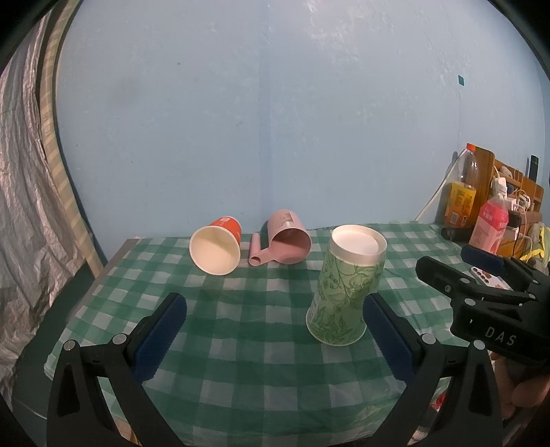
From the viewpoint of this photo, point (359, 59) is 0.312 m away.
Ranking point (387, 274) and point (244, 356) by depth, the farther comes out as point (387, 274).
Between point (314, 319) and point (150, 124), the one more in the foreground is point (314, 319).
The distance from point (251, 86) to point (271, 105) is 0.056 m.
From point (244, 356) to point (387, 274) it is 0.284 m.
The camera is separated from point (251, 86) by 0.338 m.
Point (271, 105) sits 0.360 m from the camera.
